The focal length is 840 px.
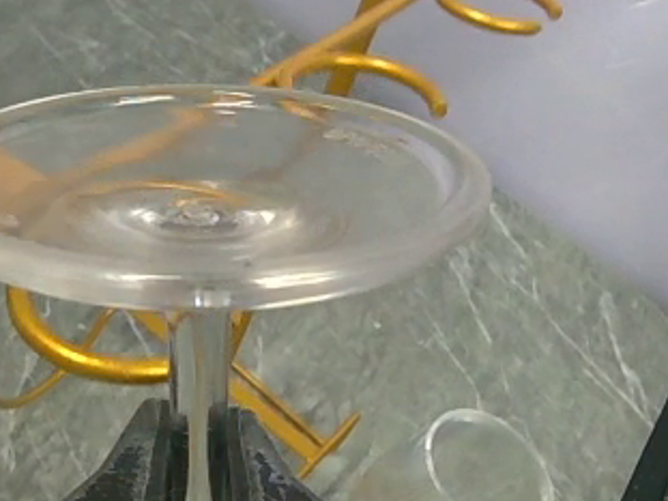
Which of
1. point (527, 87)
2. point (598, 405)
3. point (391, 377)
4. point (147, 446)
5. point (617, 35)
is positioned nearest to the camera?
point (147, 446)

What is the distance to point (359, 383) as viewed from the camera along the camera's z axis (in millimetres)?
588

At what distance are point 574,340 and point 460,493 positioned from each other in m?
0.40

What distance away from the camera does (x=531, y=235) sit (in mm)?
802

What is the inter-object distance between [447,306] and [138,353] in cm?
26.5

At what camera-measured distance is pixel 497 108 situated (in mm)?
851

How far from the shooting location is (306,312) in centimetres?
61.6

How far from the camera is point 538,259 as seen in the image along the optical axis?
2.566 ft

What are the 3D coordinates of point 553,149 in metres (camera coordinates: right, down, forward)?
(0.203, -0.093, 0.840)

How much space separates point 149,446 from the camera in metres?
0.12

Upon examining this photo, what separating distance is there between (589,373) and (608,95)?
0.832ft

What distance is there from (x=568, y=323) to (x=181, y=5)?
467 mm

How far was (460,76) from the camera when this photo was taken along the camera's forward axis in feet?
2.81

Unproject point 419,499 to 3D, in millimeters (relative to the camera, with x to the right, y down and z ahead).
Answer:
(34, 100, 338)

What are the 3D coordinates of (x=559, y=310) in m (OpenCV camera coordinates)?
(0.188, 0.052, 0.742)

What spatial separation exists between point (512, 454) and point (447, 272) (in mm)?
364

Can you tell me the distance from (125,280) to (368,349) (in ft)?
1.71

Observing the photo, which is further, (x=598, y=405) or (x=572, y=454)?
(x=598, y=405)

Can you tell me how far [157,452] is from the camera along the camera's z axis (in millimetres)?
121

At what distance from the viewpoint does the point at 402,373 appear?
2.016 ft

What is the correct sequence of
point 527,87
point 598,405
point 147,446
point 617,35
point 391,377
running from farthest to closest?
point 527,87 → point 617,35 → point 598,405 → point 391,377 → point 147,446

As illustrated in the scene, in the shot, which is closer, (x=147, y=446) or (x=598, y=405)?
(x=147, y=446)
